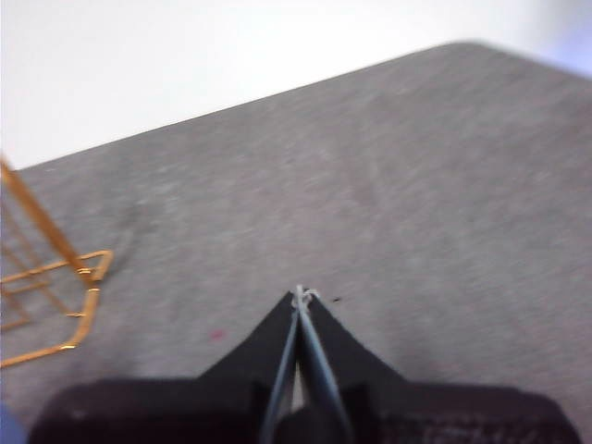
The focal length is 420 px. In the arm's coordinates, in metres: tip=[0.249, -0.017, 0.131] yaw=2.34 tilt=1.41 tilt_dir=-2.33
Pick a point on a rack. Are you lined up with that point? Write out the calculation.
Rack: pixel (51, 277)
Going straight down, the gripper lands: below the image
Gap right in the image ≈ -0.279 m
Gap up in the image ≈ 0.224 m
Image right, in the arm's axes = (cos(yaw), sin(yaw)) = (cos(2.34), sin(2.34)) = (-0.696, 0.718)
Image up, in the arm's axes = (-sin(yaw), cos(yaw)) = (-0.718, -0.696)
Move = gap right × image right + gap up × image up = -0.279 × (-0.696, 0.718) + 0.224 × (-0.718, -0.696) = (0.033, -0.356) m
New position = tip + move = (0.249, -0.017) + (0.033, -0.356) = (0.282, -0.373) m
Distance to move = √(0.033² + (-0.356)²) = 0.358 m
Lined up (within 0.02 m)? 0.358 ≥ 0.02, so no
